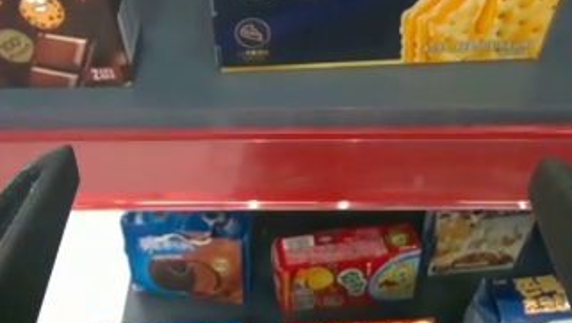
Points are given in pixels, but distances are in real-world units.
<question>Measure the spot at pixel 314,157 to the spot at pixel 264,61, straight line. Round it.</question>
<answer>Around 5 centimetres.</answer>
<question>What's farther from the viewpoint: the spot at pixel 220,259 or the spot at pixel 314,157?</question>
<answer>The spot at pixel 220,259.</answer>
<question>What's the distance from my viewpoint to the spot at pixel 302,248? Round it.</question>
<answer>Around 58 centimetres.</answer>
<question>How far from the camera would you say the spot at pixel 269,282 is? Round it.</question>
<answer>Around 62 centimetres.</answer>
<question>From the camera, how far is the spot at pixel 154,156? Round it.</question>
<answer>Around 26 centimetres.</answer>
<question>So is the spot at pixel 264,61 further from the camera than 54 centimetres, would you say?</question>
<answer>No.</answer>
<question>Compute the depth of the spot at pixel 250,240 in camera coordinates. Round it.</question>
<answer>Around 64 centimetres.</answer>
